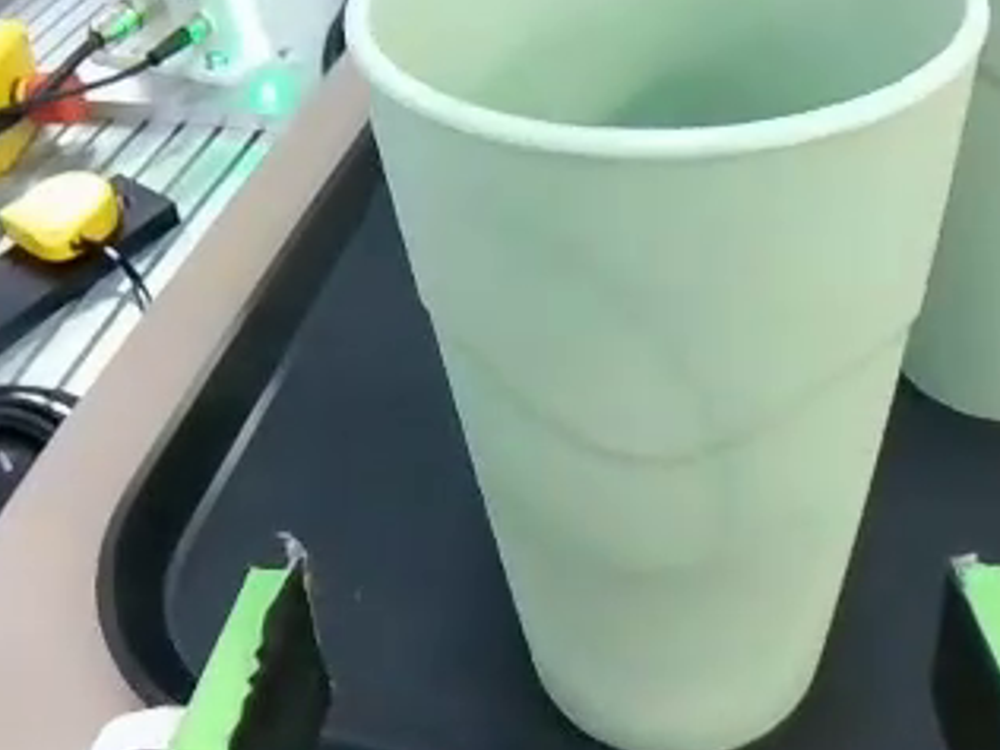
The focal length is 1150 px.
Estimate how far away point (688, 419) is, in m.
0.149
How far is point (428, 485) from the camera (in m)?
0.293
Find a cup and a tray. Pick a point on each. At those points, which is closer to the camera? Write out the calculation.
Cup: at (672, 93), depth ~ 20.1 cm
Tray: at (321, 438), depth ~ 30.8 cm
Depths: 20.1 < 30.8
Closer: cup
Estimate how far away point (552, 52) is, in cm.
19.2
